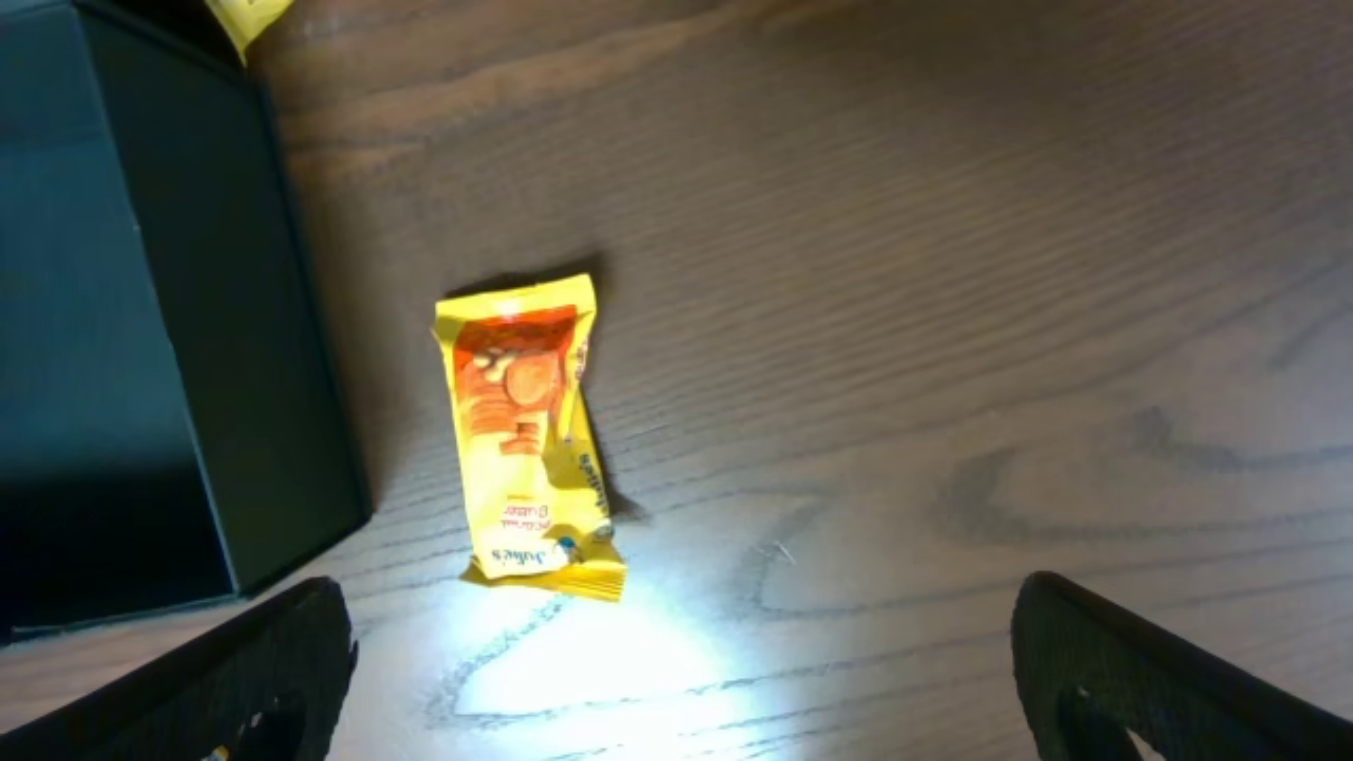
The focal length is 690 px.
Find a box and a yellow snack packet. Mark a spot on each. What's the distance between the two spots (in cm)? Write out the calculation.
Box: pixel (180, 474), depth ~ 28.4 cm
Yellow snack packet: pixel (514, 330), depth ~ 25.4 cm
Offset across the image ~ 15.8 cm
Depth offset = 28.4 - 25.4 = 3.0 cm
Straight-line distance = sqrt(offset across the image**2 + depth offset**2) = sqrt(15.8**2 + 3.0**2) = 16.1 cm
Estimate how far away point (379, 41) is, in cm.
26.3
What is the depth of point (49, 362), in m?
0.281
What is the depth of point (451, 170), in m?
0.268
